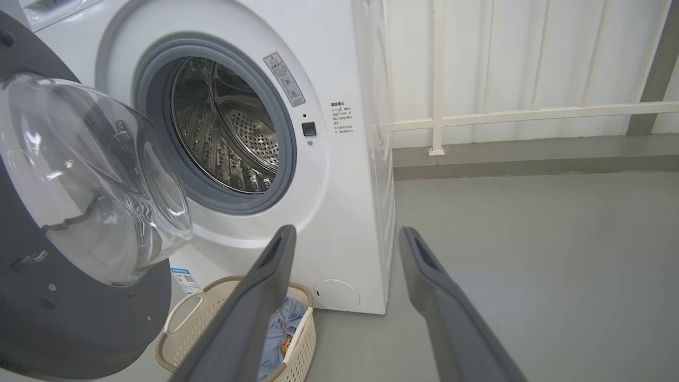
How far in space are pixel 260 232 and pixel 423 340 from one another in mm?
415

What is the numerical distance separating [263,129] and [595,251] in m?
0.988

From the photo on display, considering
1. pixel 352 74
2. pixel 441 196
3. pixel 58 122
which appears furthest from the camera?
pixel 441 196

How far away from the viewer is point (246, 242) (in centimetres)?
58.6

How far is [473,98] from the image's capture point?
1.115 metres

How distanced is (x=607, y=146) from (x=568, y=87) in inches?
12.09

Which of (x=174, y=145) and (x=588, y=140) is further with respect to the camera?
(x=588, y=140)

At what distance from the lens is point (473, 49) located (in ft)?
3.378

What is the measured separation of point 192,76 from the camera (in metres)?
0.587

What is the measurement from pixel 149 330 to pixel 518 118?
1.323 m

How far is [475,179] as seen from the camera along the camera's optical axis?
1134 millimetres

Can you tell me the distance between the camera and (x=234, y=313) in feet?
0.215

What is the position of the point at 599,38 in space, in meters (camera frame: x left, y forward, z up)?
(-0.948, 0.886, 0.561)

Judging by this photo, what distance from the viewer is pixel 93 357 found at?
0.240 meters

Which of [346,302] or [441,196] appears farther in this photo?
[441,196]

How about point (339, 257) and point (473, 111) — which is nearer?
point (339, 257)

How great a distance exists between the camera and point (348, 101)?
1.227 ft

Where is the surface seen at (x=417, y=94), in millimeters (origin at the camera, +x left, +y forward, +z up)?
(-345, 1150, 435)

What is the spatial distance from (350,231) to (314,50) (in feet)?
0.994

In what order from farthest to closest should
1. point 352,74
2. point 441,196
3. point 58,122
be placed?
point 441,196
point 352,74
point 58,122

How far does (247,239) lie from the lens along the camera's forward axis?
0.587m

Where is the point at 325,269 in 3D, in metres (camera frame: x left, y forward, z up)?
(0.029, 0.553, -0.162)

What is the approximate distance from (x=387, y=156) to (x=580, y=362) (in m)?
0.557
